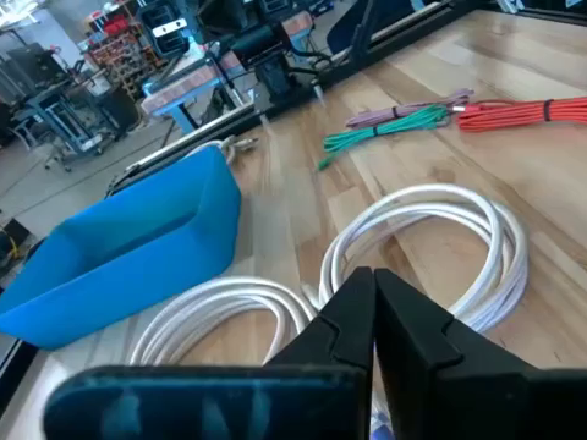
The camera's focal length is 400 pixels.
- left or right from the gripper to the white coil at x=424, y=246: Right.
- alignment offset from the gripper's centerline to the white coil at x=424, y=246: Right by 2.1 inches and down by 2.5 inches.
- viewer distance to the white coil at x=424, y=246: 11.9 inches.
